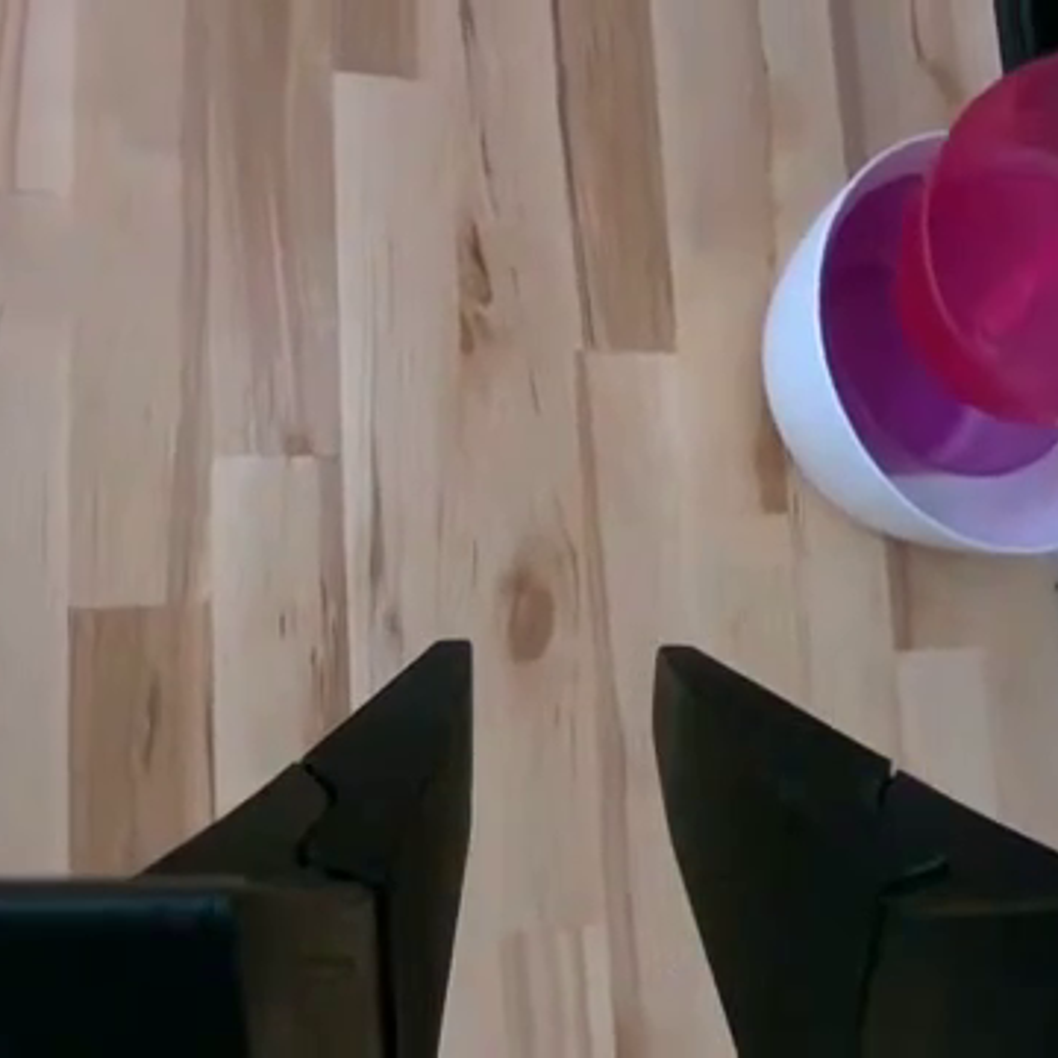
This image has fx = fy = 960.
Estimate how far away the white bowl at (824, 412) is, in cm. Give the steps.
Actual size ≈ 14.7 cm
Opposite edges: (811, 220), (1052, 550)
Apparent size = √((1052 − 811)² + (550 − 220)²) = 409 px
Distance from the camera = focal length × actual size ÷ apparent size = 960 × 14.7 ÷ 409 = 34.5 cm
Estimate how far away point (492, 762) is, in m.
0.332
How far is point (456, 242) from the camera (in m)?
0.355
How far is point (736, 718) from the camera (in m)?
0.084
